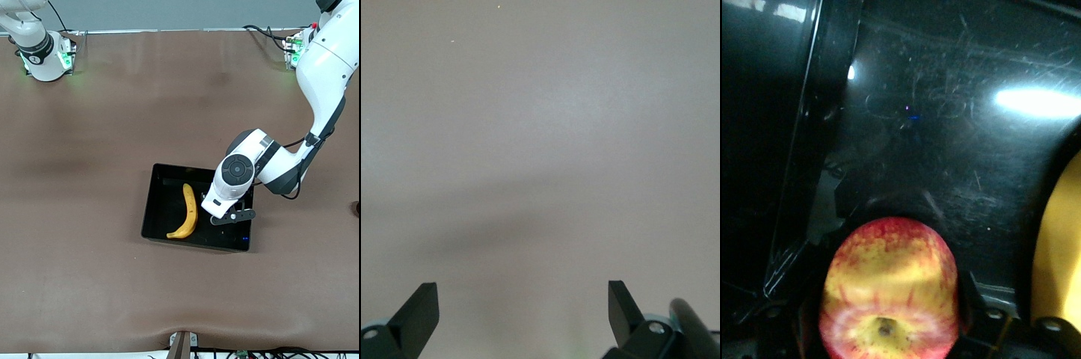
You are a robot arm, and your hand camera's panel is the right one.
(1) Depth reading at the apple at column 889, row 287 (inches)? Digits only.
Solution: 4.7
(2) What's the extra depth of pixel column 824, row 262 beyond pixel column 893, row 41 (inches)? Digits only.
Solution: 1.4
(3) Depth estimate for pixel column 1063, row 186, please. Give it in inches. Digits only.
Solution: 5.9
